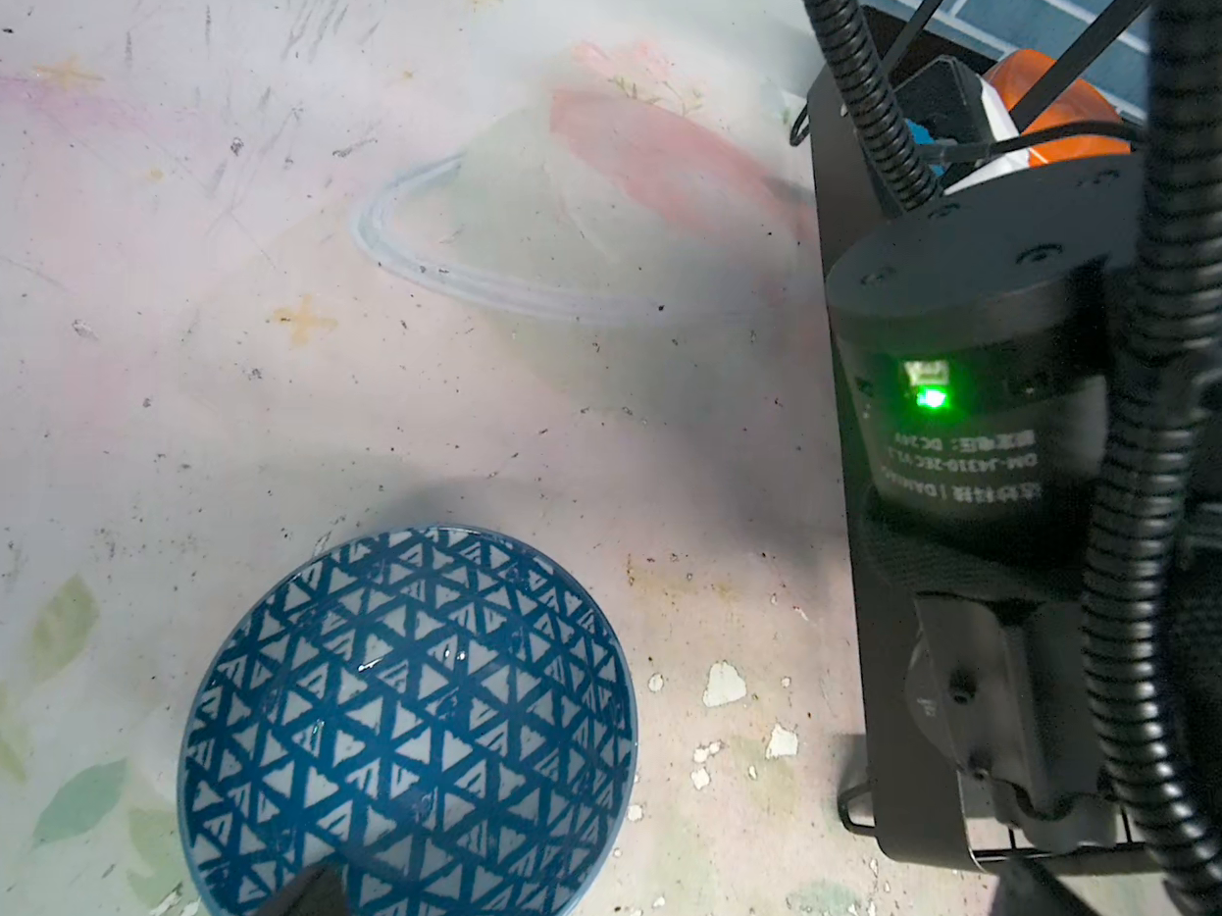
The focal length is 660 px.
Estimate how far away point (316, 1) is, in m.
0.329
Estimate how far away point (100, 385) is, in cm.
24.5
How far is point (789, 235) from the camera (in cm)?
39.2
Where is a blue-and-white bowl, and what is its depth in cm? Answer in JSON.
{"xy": [410, 741], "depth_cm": 22.3}
